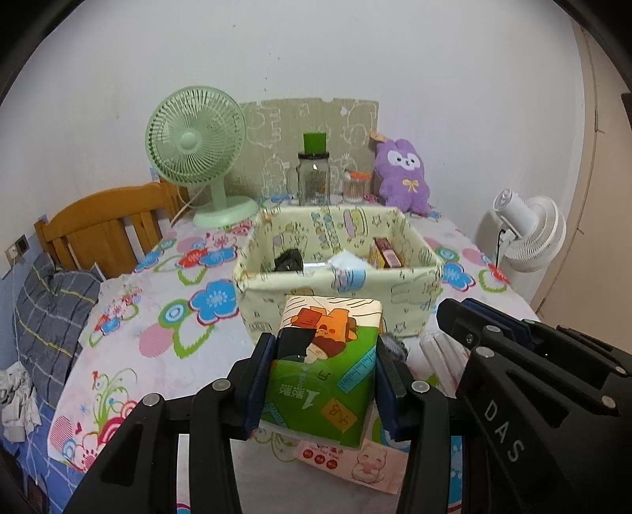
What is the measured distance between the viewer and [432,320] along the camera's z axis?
28.0cm

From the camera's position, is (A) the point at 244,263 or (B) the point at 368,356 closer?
(B) the point at 368,356

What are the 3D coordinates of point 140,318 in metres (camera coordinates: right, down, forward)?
(-0.260, 0.062, 0.282)

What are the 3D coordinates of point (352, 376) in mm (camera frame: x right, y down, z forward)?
(13, 40, 91)

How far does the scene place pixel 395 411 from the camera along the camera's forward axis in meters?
0.068

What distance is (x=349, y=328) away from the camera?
108 millimetres

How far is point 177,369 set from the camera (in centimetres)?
22.5

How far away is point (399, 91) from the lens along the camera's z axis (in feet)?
1.624

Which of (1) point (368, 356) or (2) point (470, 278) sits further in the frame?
(2) point (470, 278)

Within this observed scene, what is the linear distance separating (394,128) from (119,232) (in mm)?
950

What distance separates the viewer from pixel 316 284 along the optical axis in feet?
0.652

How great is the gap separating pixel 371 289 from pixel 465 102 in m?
0.731

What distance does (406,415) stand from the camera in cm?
6.6

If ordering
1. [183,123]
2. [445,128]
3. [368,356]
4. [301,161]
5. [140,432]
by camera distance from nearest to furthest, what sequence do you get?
1. [140,432]
2. [368,356]
3. [183,123]
4. [301,161]
5. [445,128]

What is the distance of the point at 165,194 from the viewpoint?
0.578 m

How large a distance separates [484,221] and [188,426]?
987 millimetres

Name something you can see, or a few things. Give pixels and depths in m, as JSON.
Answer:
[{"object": "tissue pack", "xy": [324, 368], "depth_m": 0.095}, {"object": "table", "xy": [130, 340], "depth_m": 0.249}]

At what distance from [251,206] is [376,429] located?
0.533 metres
